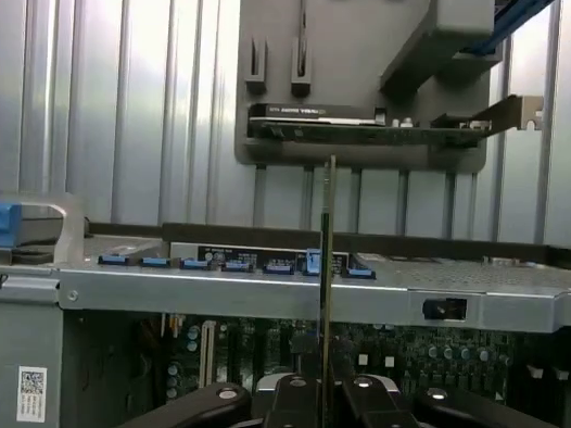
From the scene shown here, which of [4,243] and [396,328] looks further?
[396,328]

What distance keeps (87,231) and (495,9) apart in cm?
33.6

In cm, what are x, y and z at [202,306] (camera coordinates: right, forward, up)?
(-3.7, 19.2, -4.2)

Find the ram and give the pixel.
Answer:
(328, 268)

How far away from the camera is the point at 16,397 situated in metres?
0.198

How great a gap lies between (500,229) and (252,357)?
0.233 m

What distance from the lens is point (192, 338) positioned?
0.337m

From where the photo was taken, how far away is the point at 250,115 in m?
0.287

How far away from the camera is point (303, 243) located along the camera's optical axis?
348mm

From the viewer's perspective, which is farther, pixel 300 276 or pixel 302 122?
pixel 302 122

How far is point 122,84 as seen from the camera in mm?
355

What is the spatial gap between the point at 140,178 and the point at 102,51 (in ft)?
0.359

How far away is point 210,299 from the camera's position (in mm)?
191

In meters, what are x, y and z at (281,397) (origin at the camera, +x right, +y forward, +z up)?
(-0.001, 0.100, -0.043)

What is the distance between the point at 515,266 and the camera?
31.2 centimetres

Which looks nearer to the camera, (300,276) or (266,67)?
(300,276)

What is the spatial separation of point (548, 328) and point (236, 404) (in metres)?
0.161

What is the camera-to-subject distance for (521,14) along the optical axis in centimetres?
24.9
